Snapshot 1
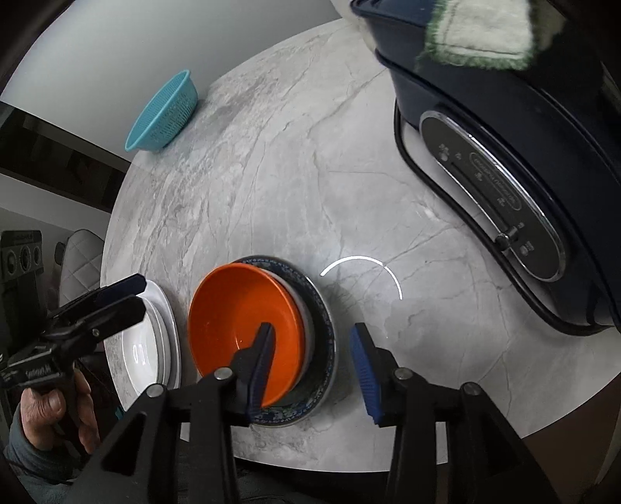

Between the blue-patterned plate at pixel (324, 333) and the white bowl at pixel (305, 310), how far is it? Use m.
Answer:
0.022 m.
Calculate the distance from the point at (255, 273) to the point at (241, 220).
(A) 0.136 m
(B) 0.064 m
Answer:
(A)
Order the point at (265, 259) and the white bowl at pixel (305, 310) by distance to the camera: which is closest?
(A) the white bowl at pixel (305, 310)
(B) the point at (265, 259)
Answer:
(A)
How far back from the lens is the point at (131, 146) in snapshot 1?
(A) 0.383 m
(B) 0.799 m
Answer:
(A)
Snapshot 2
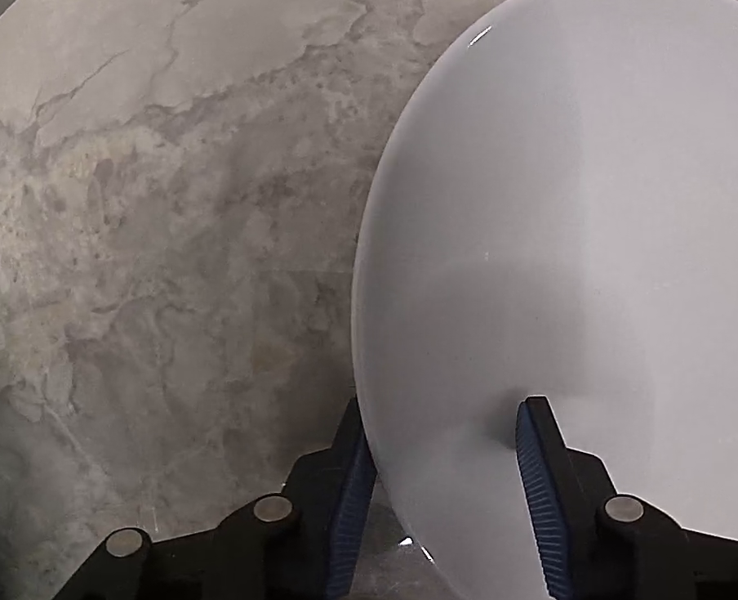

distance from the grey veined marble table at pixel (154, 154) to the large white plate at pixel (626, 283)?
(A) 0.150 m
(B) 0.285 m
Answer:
(A)
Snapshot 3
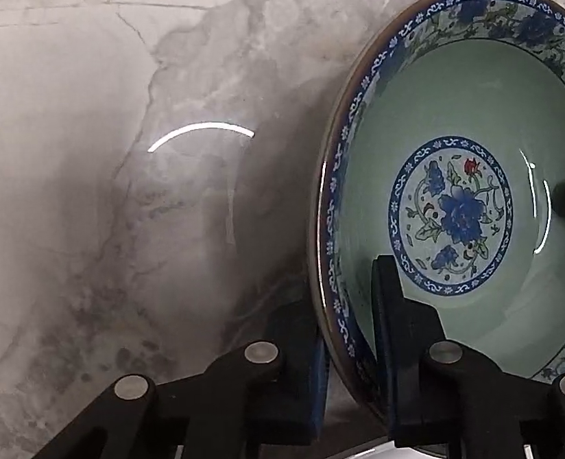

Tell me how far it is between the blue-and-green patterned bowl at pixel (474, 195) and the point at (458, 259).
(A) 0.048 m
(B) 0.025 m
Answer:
(B)
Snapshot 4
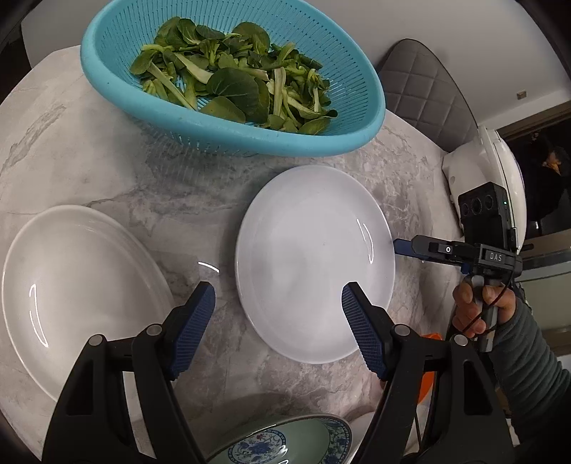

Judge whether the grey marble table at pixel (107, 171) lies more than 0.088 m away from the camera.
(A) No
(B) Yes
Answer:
(B)
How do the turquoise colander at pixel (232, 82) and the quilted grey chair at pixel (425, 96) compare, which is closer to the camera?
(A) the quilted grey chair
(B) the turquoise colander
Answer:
(B)
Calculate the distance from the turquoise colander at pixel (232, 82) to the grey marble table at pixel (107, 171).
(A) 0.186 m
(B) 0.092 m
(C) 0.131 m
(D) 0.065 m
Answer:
(C)
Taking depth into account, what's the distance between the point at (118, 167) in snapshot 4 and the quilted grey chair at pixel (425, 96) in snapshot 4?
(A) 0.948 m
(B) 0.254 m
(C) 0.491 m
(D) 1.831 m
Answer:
(A)
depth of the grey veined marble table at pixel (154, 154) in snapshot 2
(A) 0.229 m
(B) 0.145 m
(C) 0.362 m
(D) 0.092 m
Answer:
(B)
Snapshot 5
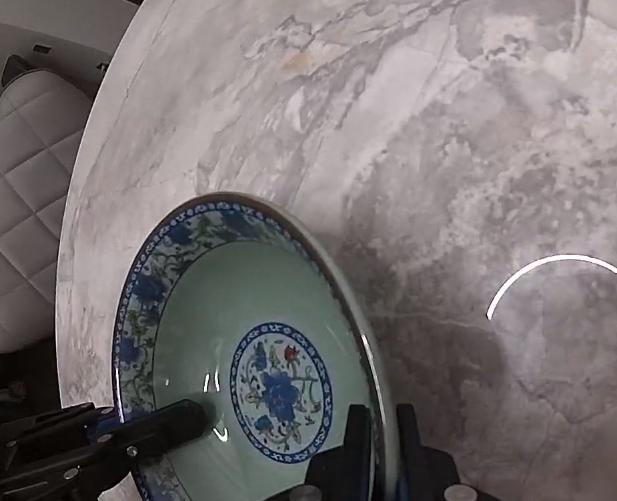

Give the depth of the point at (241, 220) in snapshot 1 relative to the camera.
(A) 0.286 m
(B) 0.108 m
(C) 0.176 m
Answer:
(A)
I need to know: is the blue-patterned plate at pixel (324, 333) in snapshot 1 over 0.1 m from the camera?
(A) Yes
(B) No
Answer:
(A)
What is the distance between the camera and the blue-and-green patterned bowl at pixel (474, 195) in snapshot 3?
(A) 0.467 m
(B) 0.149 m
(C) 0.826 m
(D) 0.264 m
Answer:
(B)
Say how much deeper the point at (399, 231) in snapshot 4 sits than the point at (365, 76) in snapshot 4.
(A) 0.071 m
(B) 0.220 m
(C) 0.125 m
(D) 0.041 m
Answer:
(C)
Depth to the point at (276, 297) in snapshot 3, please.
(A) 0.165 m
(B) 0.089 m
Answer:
(A)
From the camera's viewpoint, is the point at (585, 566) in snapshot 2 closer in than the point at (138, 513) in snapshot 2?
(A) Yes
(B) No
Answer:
(A)
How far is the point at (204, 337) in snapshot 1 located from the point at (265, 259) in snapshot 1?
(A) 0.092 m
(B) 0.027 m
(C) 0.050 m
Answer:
(A)
